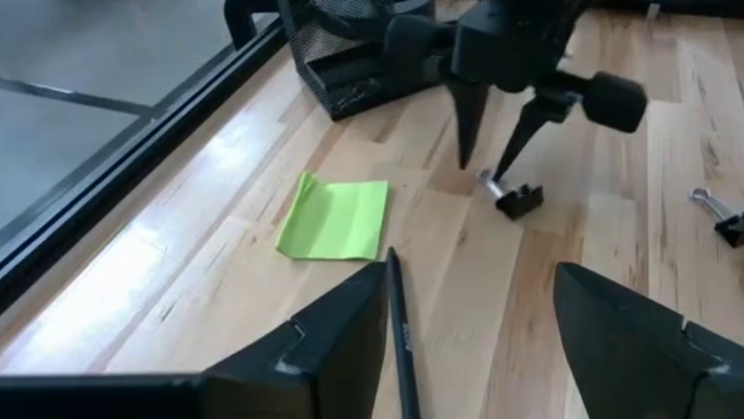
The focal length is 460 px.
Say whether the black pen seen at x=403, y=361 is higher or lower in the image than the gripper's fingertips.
lower

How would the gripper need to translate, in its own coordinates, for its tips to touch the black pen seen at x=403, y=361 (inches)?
1 inch to the left, 5 inches down and 5 inches forward

